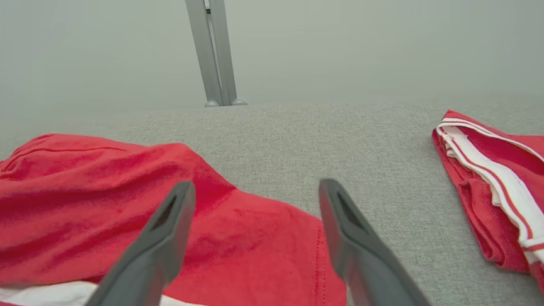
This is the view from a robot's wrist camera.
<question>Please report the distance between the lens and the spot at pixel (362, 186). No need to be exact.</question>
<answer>The camera is separated from the spot at pixel (362, 186) by 0.28 m.</answer>
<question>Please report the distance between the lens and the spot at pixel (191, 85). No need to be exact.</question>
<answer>The camera is separated from the spot at pixel (191, 85) by 0.74 m.</answer>
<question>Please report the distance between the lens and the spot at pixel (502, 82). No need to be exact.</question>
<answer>The camera is separated from the spot at pixel (502, 82) by 0.71 m.</answer>
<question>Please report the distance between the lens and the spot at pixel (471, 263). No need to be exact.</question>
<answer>The camera is separated from the spot at pixel (471, 263) by 0.22 m.</answer>
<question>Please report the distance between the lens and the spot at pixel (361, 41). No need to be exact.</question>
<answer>The camera is separated from the spot at pixel (361, 41) by 0.67 m.</answer>
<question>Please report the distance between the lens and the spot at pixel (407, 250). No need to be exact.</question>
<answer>The camera is separated from the spot at pixel (407, 250) by 0.23 m.</answer>
